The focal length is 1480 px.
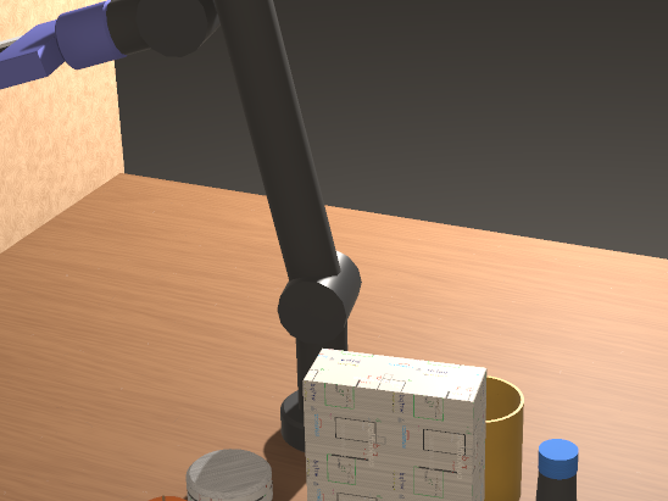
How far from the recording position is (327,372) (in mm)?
1300

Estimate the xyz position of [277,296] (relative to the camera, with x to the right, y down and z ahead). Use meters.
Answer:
(-0.072, 0.059, 1.880)

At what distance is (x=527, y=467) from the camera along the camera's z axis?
1520 mm

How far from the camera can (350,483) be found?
132.1 cm

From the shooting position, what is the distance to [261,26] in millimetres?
1384

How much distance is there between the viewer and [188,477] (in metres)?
1.459

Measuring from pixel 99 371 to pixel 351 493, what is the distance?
0.495m

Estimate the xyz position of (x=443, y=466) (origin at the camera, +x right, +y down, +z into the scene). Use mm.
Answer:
(94, 186, 1285)

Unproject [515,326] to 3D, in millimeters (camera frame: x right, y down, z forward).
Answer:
(218, 91, 1794)

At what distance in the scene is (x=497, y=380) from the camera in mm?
1471

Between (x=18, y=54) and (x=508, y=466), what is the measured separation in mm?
614

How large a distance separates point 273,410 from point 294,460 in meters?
0.103

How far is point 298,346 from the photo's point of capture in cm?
153.0

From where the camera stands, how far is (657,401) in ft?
5.347

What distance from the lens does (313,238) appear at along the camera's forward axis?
4.811ft
